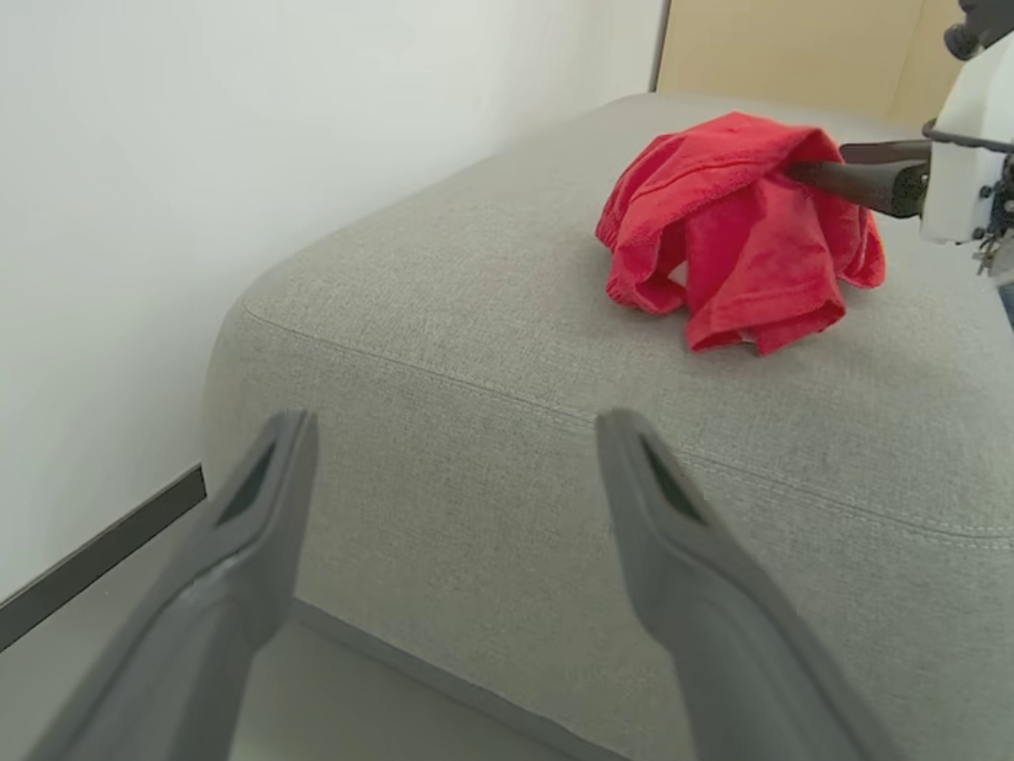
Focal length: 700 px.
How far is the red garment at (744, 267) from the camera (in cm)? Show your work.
Physical size ≈ 14.1 cm
Edges: (686, 131), (779, 347)
Size in pixels = sqrt((779 - 686)^2 + (347 - 131)^2) = 235 px
Distance = focal length * physical size / size in pixels = 700 * 14.1 / 235 = 42.0 cm
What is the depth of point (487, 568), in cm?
43.9
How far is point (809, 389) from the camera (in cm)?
39.6
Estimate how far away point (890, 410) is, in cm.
38.6
